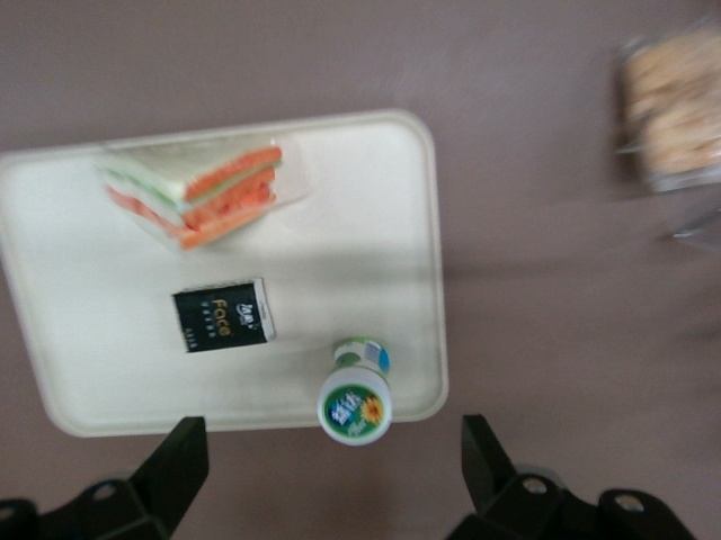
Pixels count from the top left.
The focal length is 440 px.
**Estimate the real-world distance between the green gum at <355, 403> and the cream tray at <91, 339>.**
269 mm

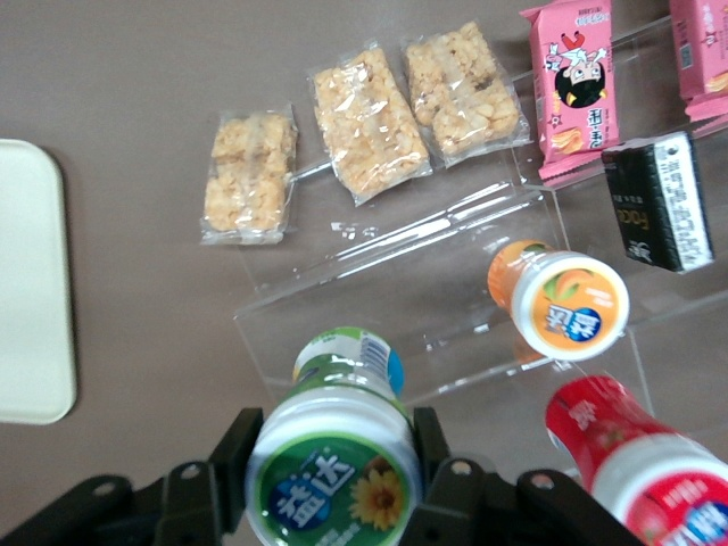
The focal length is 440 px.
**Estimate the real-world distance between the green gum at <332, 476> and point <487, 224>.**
293 mm

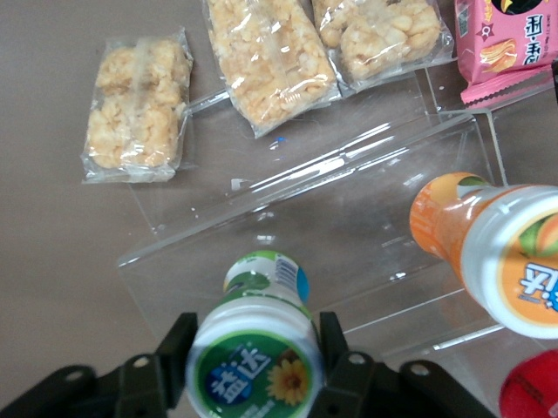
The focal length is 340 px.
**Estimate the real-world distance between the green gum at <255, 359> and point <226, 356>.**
11 mm

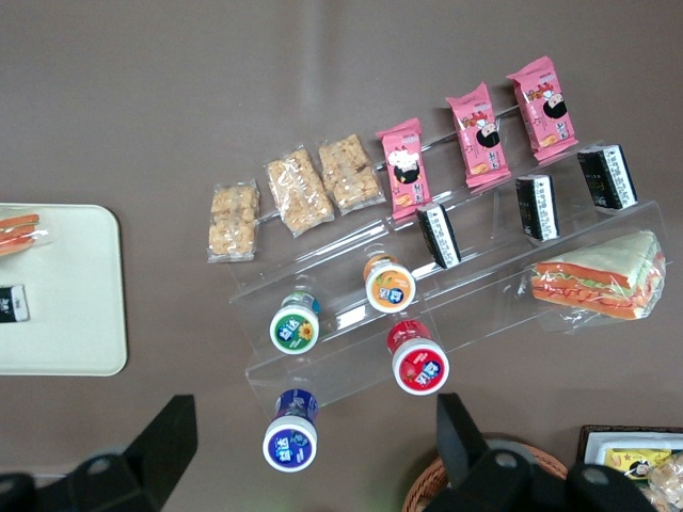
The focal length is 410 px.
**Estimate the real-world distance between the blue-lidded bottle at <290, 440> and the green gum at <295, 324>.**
119 mm

